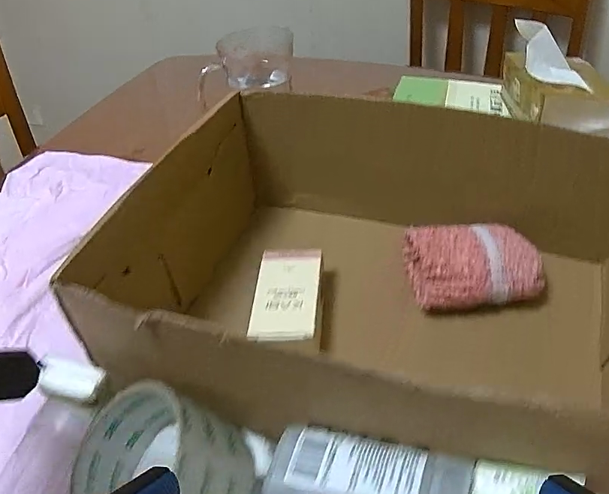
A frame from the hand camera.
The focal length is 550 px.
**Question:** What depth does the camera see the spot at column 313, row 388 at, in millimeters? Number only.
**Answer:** 213

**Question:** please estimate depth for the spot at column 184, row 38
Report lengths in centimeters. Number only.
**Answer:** 142.6

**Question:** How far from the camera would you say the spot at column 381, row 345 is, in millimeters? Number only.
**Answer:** 338

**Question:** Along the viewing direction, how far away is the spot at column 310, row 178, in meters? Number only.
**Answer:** 0.426

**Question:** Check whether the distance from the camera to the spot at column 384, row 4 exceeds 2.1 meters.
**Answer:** no

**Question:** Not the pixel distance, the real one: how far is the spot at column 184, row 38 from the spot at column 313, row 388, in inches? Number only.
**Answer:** 55.4

